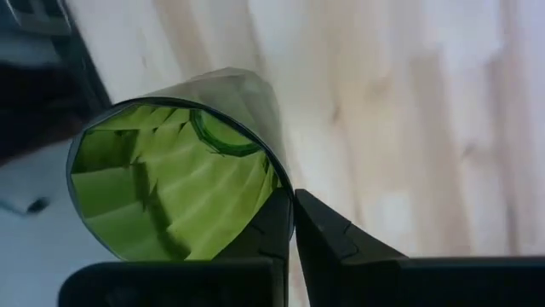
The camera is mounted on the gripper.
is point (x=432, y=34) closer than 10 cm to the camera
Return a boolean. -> false
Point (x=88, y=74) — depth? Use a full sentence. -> Point (x=88, y=74) has a depth from the camera of 22.7 cm.
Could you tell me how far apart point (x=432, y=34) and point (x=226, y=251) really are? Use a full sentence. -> Taking depth into account, point (x=432, y=34) and point (x=226, y=251) are 22.5 cm apart.
